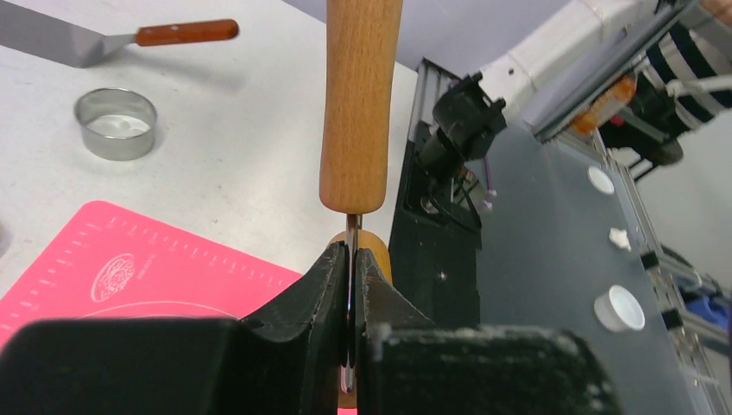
Query: The spot at pixel (716, 266) is how far from the camera? (in cm) Roughly is fine. Answer in JSON.
Result: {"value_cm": 178}
Query: what is distance between the spot at pixel (394, 205) and the spot at pixel (716, 266)
(in cm) Roughly is fine. Answer in JSON.
Result: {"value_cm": 210}
Query: Depth estimate for the spot at pixel (394, 205), please. (in cm) Roughly is fine. Answer in JSON.
Result: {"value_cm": 51}
Query: What is the depth value of the spot at pixel (508, 157)? (in cm) Roughly is fine. Answer in JSON.
Result: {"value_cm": 70}
Query: Tell me: the spot at pixel (518, 278) or the spot at pixel (266, 295), which is nearer the camera? Answer in JSON.
Result: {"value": "spot at pixel (266, 295)"}
Query: Estimate, in the real 3D scene, the distance from the spot at pixel (640, 262) to the spot at pixel (508, 157). (in cm) Roughly is fine. Answer in JSON.
Result: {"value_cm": 32}
Query: Find the distance between the spot at pixel (266, 295) and the spot at pixel (518, 278). (in cm) Roughly is fine. Answer in JSON.
Result: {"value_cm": 35}
